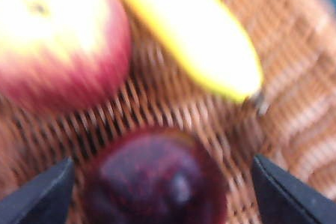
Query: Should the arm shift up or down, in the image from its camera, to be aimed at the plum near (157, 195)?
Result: Down
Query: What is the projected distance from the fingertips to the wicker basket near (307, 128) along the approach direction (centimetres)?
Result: 5 centimeters
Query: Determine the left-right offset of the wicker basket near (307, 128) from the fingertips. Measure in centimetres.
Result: 7 centimeters right
